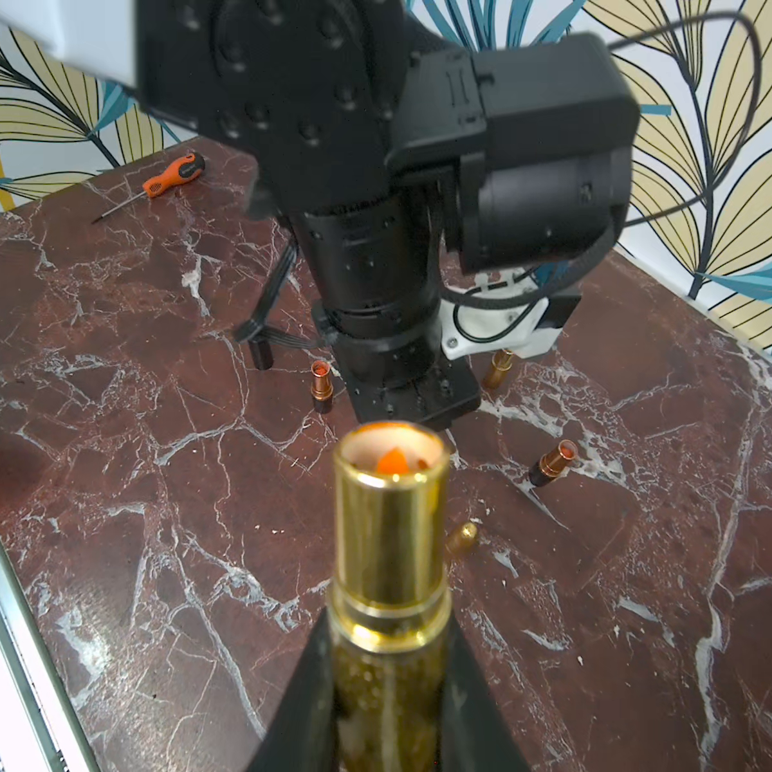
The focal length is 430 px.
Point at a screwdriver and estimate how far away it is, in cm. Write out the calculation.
Location: (184, 167)
Edges: (103, 212), (204, 159)
Span in pixels = sqrt((204 - 103)^2 + (212 - 159)^2) = 114 px
True span ≈ 13.9 cm
Depth = focal length * true span / span in pixels = 430 * 13.9 / 114 = 52.4 cm
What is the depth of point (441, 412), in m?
0.229
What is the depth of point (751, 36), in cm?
40.6
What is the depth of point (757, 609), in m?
0.373
